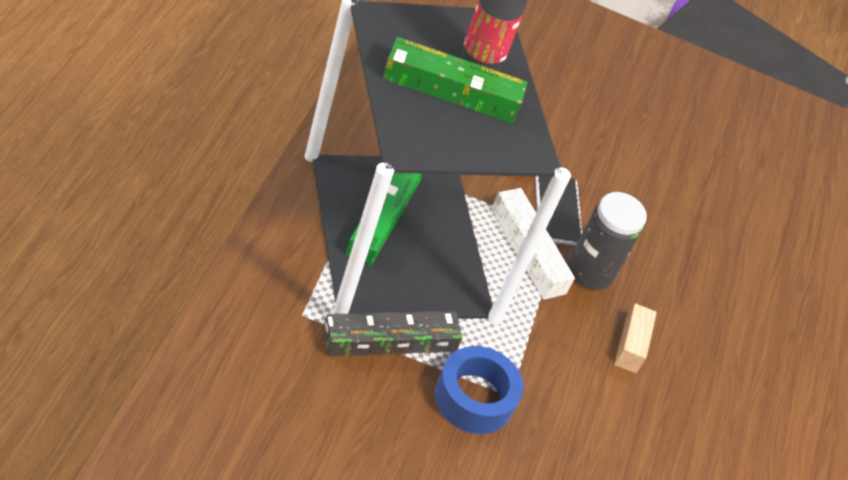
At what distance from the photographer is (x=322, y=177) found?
200.4 cm

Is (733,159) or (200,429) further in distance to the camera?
(733,159)

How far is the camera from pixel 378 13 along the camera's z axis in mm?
1788

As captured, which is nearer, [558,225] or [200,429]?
[200,429]

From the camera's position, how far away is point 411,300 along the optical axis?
1892 mm

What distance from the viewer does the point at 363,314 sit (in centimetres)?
181.7

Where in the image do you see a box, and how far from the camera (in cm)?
(392,333), 180.8 cm

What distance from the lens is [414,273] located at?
1.926m

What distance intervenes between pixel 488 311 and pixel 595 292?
190mm

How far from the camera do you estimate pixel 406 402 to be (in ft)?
5.859

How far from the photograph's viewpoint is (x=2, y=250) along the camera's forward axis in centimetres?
269.8

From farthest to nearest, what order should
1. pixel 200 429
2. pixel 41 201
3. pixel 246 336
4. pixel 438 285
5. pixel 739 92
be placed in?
pixel 41 201, pixel 739 92, pixel 438 285, pixel 246 336, pixel 200 429

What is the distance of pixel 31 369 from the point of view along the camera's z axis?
2.538m

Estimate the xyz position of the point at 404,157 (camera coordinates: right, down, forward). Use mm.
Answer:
(-25, -104, 1625)

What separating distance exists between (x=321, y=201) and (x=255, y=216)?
106 millimetres

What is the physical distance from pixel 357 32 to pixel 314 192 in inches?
12.80

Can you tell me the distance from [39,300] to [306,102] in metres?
0.868

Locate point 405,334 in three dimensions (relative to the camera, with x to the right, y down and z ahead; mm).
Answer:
(-26, 133, 1812)
